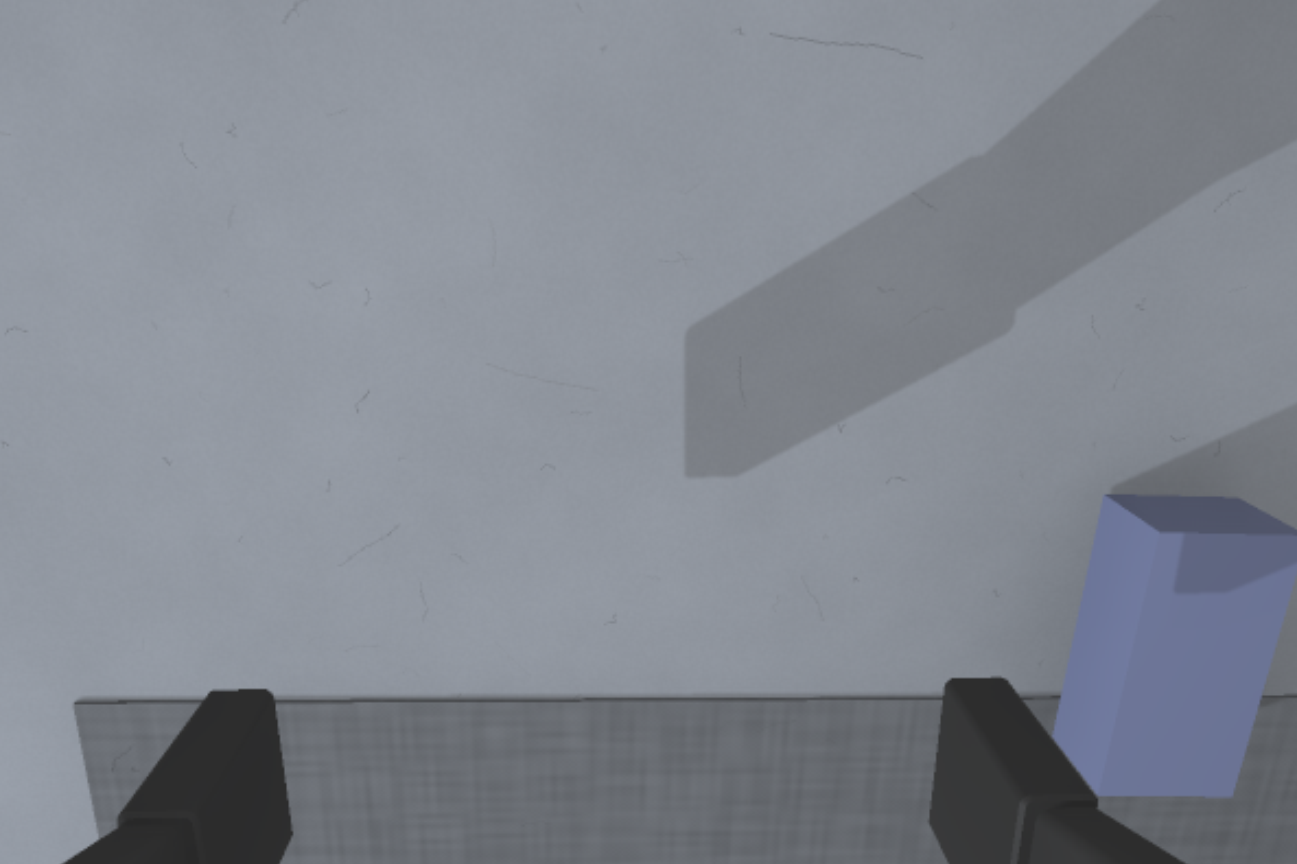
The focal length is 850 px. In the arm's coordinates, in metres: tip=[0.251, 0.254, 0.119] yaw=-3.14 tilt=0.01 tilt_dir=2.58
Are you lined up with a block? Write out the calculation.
Block: pixel (1173, 641)
Where the gripper would land: (609, 609)
Gap right in the picture: about 0.097 m
Gap up in the picture: about 0.002 m
Picture right, in the arm's axes = (cos(yaw), sin(yaw)) = (cos(-3.14), sin(-3.14)) = (-1.000, -0.002)
Picture up, in the arm's axes = (-sin(yaw), cos(yaw)) = (0.002, -1.000)
Move = gap right * picture right + gap up * picture up = 0.097 * (-1.000, -0.002) + 0.002 * (0.002, -1.000) = (-0.097, -0.002) m
New position = tip + move = (0.251, 0.254) + (-0.097, -0.002) = (0.154, 0.252) m
Length of the move = sqrt((-0.097)^2 + (-0.002)^2) = 0.097 m
Lined up (within 0.02 m)? 0.097 >= 0.02, so no
